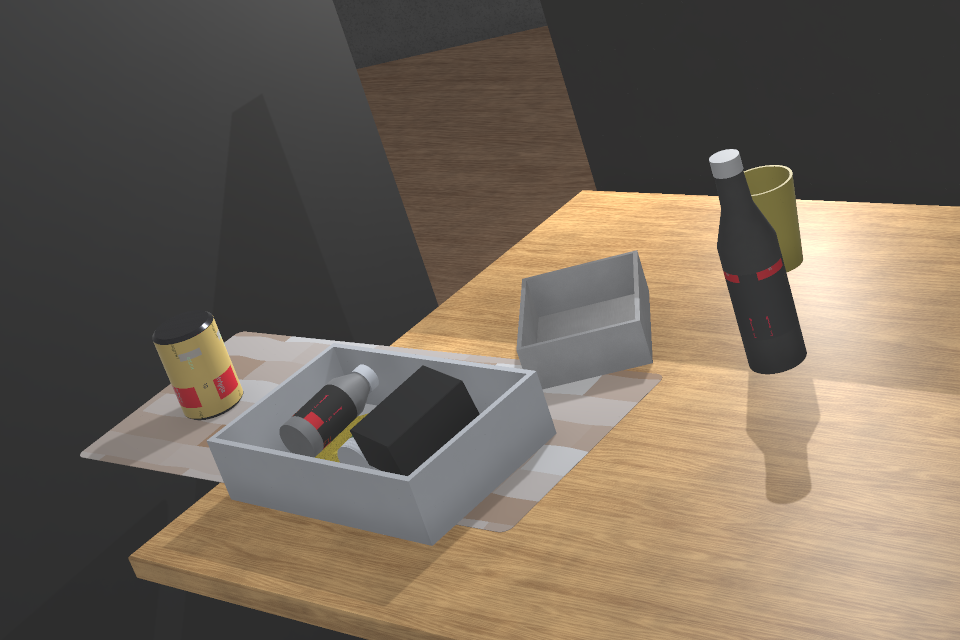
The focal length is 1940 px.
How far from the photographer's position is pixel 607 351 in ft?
6.727

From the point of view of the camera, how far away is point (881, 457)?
69.58 inches

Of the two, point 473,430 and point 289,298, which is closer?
point 473,430

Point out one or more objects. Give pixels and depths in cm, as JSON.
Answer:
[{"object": "bottle", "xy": [328, 412], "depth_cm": 201.9}, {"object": "bin", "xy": [582, 311], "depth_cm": 220.5}]

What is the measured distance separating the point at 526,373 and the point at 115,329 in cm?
69.3

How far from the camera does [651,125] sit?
2445 millimetres

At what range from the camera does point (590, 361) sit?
80.98 inches

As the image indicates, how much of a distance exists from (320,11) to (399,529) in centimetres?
99.0

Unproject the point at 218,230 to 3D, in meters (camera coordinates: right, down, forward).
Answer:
(-0.341, -0.117, 2.539)

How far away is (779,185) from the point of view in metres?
2.155

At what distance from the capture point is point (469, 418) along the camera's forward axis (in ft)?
6.326

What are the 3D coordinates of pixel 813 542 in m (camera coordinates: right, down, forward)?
(0.289, 0.192, 1.682)

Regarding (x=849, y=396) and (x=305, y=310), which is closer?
(x=849, y=396)

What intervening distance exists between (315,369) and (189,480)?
1.570ft

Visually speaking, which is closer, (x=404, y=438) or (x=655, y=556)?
(x=655, y=556)

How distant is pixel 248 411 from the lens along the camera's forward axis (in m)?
2.066

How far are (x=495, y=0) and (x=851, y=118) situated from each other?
3.467 metres

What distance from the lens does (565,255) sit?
7.751ft
